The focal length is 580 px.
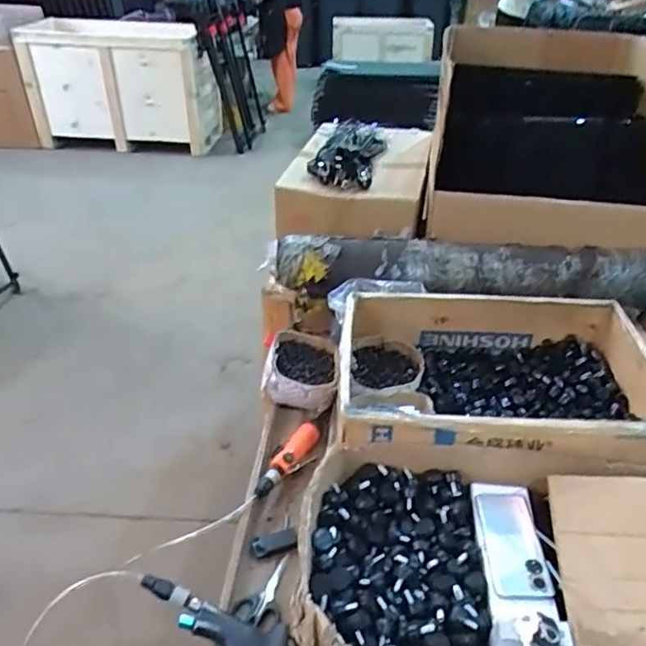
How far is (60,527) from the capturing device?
168.9 centimetres

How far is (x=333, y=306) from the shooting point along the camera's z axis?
1.179 m

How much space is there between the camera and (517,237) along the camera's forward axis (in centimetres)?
130.4

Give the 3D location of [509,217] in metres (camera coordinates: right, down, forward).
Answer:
(0.417, -0.235, 1.287)

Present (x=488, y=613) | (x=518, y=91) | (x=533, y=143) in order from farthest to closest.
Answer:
1. (x=518, y=91)
2. (x=533, y=143)
3. (x=488, y=613)

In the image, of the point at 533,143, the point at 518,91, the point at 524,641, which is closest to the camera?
the point at 524,641

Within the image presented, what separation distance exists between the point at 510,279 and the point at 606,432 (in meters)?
0.449

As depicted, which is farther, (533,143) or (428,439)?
(533,143)

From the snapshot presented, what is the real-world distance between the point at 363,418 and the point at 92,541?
3.915 ft

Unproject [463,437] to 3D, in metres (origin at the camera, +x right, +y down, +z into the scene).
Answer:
(0.206, 0.168, 0.831)

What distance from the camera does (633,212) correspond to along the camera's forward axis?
1.228m

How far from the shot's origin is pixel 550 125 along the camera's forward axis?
4.860 ft

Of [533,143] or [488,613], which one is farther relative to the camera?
[533,143]

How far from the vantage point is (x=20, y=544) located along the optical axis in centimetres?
165.5

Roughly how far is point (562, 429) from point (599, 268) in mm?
521

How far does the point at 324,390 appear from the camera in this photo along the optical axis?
1.095 metres

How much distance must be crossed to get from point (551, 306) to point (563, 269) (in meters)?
0.134

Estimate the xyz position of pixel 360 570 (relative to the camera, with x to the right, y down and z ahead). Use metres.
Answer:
(0.049, 0.323, 0.738)

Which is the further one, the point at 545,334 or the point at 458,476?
the point at 545,334

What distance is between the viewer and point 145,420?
2118mm

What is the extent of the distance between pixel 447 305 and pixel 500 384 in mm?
183

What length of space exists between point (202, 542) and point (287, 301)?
0.659 meters

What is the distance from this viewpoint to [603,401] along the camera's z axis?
3.305ft
